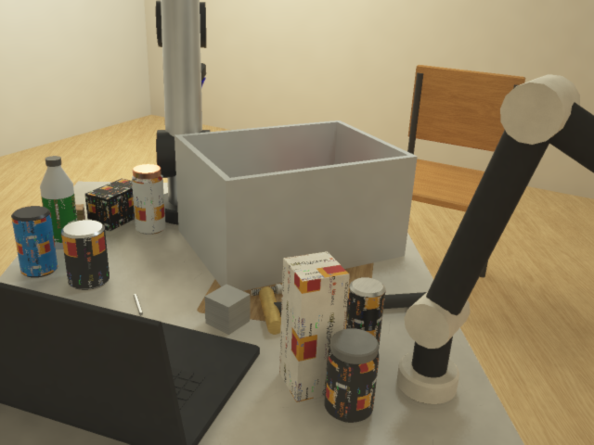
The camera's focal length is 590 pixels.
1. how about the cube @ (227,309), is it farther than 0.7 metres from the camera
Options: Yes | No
Yes
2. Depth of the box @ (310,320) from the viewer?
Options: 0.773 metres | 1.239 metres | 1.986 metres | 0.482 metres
0.773 metres
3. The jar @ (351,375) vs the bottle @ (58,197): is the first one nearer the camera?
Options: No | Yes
Yes
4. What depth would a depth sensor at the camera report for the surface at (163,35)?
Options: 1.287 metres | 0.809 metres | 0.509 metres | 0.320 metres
1.287 metres
